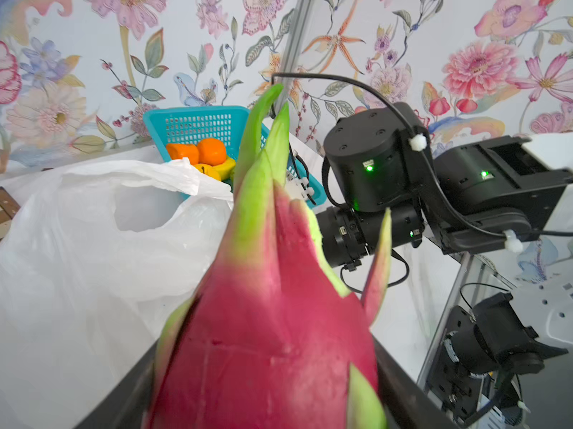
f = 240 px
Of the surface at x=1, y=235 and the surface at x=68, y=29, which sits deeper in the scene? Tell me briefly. Probably the surface at x=68, y=29.
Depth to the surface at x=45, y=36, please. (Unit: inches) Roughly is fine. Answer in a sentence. It's roughly 15 inches from the lens.
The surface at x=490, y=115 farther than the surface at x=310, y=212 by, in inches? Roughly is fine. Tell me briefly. About 19 inches.
